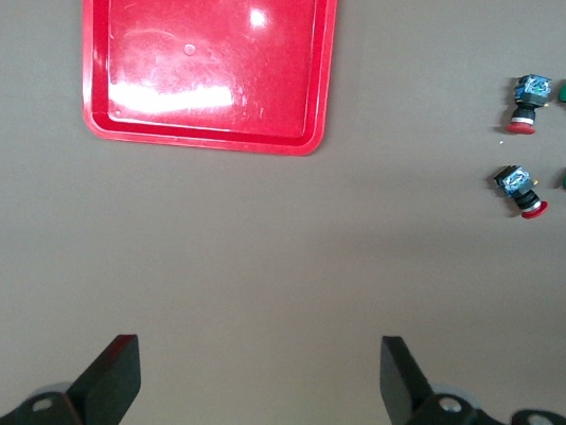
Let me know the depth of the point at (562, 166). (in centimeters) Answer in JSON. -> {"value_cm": 61.4}
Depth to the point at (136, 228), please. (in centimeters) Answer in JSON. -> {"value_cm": 62.5}
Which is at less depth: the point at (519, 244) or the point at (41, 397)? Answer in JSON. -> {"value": "point at (41, 397)"}
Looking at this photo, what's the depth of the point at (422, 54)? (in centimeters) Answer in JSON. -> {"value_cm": 57.7}
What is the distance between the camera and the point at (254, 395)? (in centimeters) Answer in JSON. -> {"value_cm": 68.6}
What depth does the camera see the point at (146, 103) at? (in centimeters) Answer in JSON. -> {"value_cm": 58.7}
